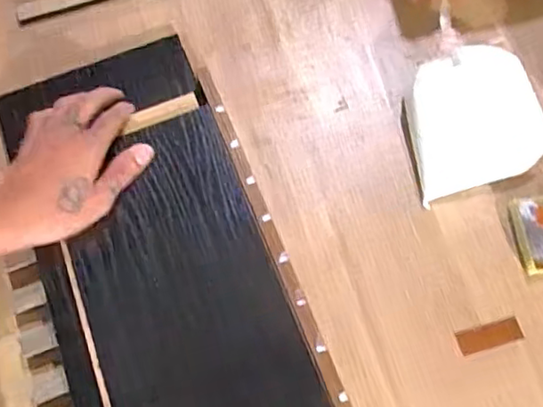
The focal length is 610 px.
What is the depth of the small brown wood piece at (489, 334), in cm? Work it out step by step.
Edges: (457, 346), (521, 328)
Actual size ~ 5.3 cm
Size in the image = sqrt((521 - 457)**2 + (346 - 328)**2) = 66 px
Distance = focal length * actual size / size in the image = 610 * 5.3 / 66 = 49.0 cm
